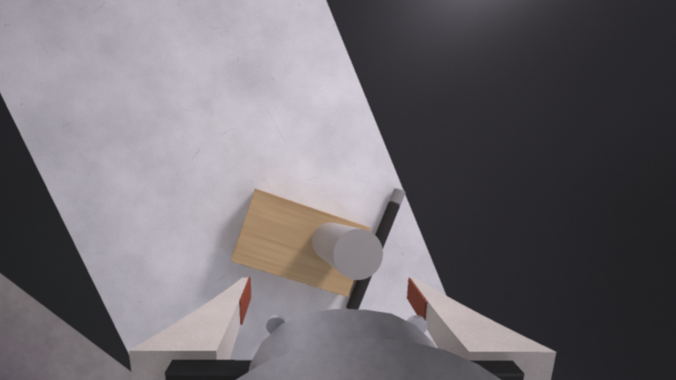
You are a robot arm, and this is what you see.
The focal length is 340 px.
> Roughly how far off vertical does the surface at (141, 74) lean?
90°
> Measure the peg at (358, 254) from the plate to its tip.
6.9 cm
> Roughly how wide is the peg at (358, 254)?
2.7 cm
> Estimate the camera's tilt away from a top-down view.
14°
